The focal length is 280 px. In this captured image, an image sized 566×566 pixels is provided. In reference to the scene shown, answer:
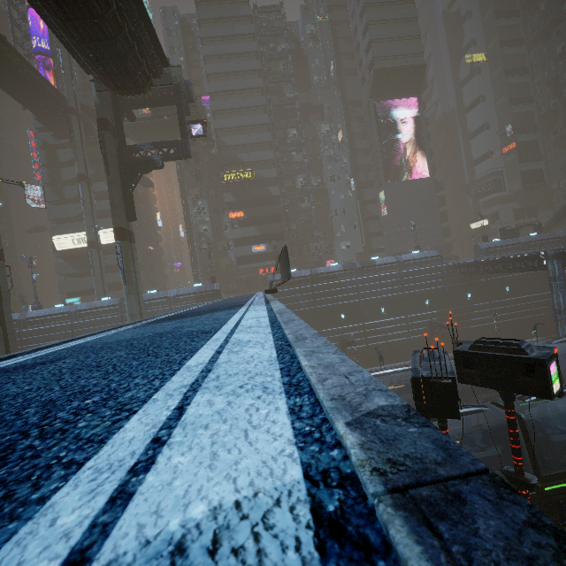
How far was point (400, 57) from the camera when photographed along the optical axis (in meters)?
46.8

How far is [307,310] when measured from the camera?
36688mm

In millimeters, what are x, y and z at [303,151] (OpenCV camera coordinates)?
(3497, -22101, 47625)

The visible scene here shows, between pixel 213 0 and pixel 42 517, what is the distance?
66.2m

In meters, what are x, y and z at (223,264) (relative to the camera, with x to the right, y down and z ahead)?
(-10.24, -3.11, 48.56)

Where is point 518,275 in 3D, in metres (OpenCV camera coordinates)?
(32.43, -1.03, 38.94)

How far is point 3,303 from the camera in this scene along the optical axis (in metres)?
23.3

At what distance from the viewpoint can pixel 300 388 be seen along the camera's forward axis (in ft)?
4.58

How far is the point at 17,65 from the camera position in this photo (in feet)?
104

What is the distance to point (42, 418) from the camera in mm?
1459

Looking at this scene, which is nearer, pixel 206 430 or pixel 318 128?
pixel 206 430

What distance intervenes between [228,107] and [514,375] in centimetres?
5122

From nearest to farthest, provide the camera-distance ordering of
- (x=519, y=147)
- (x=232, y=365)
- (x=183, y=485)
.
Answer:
(x=183, y=485), (x=232, y=365), (x=519, y=147)

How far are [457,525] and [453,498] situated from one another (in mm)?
66

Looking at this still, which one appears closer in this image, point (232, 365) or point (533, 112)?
point (232, 365)

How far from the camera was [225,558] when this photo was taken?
0.54 metres

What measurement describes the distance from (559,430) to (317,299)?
2494 centimetres

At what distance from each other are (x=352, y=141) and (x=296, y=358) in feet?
195

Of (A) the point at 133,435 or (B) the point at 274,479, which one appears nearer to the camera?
(B) the point at 274,479

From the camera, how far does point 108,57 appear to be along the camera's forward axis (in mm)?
17297

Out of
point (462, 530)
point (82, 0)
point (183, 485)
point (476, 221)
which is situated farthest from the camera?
point (476, 221)

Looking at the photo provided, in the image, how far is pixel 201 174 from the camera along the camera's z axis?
47094 mm

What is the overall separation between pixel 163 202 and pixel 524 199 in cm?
8771
